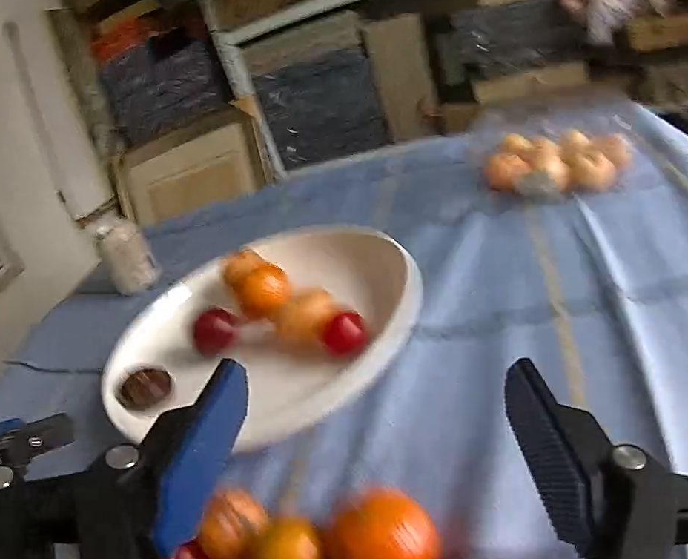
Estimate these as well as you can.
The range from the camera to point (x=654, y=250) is 27.7 cm.
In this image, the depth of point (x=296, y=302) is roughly 31.4 cm.
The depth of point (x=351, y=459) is 23.5 cm.
